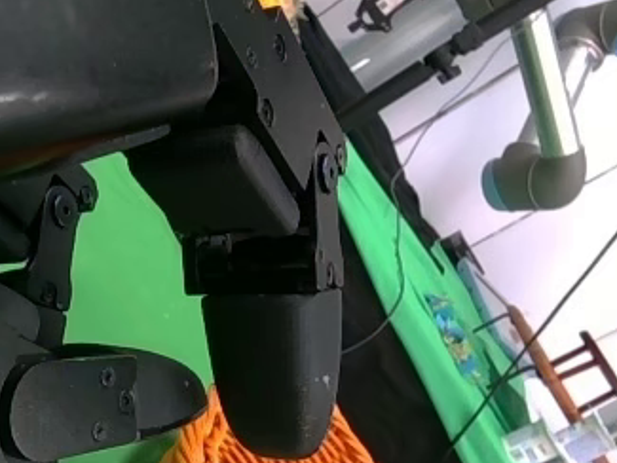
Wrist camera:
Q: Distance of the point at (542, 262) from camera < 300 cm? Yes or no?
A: Yes
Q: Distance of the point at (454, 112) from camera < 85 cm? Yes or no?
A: No
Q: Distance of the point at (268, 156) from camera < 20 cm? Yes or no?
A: Yes
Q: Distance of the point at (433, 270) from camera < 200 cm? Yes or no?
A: Yes
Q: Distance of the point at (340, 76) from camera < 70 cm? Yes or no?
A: No
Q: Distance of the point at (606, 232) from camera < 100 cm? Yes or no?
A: No
